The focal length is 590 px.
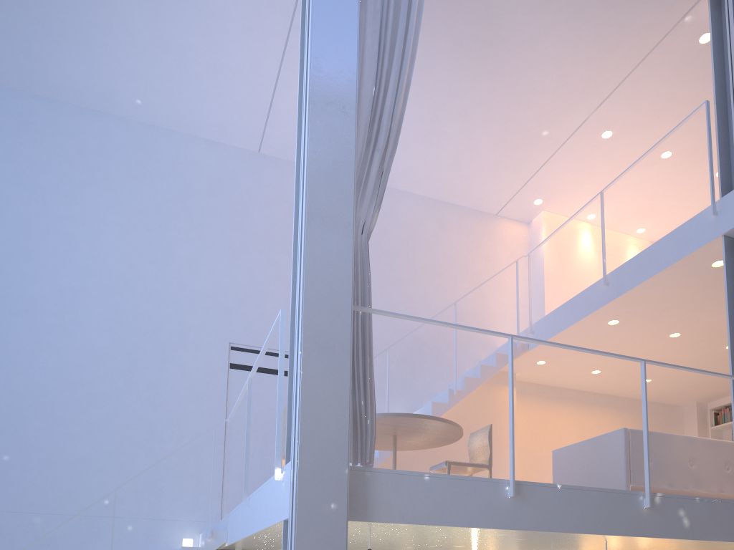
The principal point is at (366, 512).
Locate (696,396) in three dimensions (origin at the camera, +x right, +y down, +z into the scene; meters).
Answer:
(2.59, -0.91, 4.64)

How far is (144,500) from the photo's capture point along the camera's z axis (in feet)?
10.7

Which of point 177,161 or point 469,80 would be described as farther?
point 177,161

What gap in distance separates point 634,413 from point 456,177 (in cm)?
225

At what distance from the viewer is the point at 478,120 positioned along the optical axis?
11.2 ft

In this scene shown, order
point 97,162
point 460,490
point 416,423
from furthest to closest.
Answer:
point 97,162 → point 416,423 → point 460,490

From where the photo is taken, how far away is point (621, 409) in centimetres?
467

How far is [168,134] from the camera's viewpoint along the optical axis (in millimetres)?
3527

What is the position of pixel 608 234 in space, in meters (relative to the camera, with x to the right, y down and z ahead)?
(1.81, -2.09, 4.44)

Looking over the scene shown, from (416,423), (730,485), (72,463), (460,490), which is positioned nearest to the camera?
(460,490)

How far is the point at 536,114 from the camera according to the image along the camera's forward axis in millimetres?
3379

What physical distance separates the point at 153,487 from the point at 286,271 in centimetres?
158

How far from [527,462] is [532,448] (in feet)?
0.39

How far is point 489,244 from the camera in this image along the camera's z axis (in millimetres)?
4250

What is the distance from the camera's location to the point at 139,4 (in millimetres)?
2772

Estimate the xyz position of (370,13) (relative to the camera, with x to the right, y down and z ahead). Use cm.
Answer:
(1, -170, 202)

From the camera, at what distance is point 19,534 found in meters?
3.03

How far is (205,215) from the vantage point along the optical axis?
11.6 feet

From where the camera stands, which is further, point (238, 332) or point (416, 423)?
point (238, 332)

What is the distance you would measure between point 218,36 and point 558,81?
1773 millimetres

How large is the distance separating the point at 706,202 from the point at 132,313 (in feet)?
12.8

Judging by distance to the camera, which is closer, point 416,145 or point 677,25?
point 677,25

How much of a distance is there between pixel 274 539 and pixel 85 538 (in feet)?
4.10
